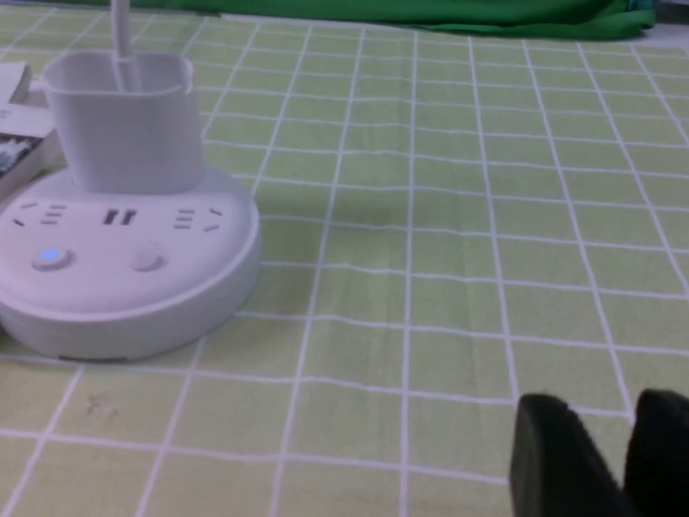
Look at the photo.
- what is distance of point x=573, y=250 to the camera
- The depth is 0.372 m.
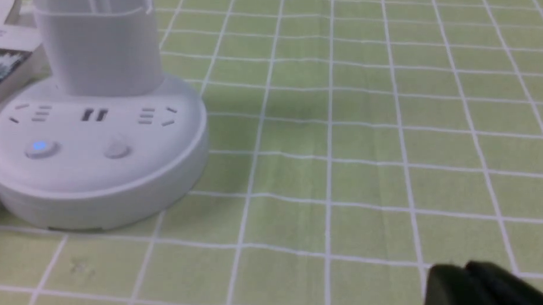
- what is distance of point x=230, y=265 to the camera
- The depth is 0.284 m.
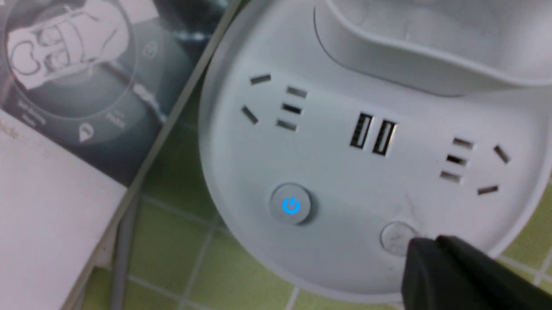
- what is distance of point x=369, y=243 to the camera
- The depth is 0.155 m.
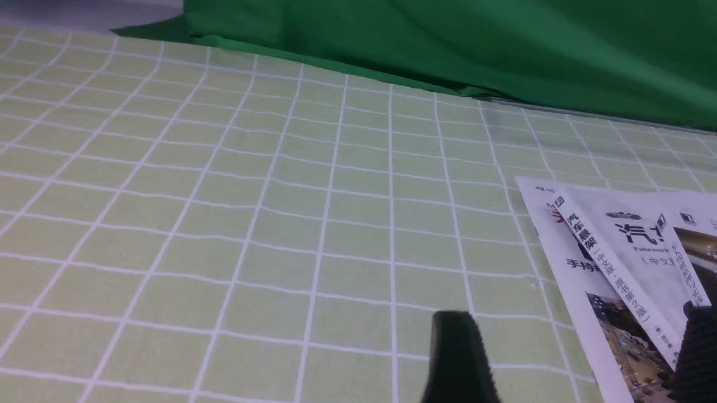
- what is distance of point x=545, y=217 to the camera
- The depth is 0.450 m.
